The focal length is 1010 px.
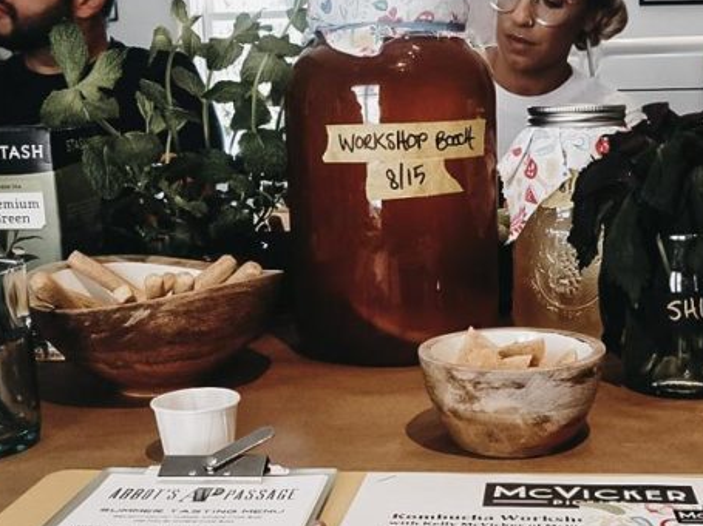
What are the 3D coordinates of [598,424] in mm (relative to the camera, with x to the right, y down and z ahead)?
(182, 119, 723)

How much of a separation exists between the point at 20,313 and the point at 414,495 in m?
0.32

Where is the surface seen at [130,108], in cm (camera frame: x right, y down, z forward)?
(-54, -38, 258)

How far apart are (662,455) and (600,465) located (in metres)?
0.05

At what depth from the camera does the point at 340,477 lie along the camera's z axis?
2.08 ft

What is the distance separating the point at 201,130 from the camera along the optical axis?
129 cm

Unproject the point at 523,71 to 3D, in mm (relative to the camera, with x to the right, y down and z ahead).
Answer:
(491, -542, 2897)

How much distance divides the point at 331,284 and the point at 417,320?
0.09 meters

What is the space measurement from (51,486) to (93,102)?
0.46m

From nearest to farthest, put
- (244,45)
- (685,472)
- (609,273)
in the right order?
(685,472), (609,273), (244,45)

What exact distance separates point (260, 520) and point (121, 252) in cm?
55

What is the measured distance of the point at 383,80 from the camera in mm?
887

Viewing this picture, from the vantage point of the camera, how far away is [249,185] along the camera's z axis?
3.40 feet

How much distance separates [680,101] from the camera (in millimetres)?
4206

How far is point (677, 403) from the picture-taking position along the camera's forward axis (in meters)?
0.76

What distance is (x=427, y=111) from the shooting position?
887mm

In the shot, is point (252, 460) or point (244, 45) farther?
point (244, 45)

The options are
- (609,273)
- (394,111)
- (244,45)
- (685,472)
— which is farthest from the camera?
(244,45)

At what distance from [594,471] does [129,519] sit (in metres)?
0.29

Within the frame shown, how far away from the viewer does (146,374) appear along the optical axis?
0.81 meters

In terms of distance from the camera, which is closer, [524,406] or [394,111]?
[524,406]

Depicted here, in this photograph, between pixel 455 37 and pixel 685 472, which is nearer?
pixel 685 472

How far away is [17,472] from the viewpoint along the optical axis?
2.22 feet
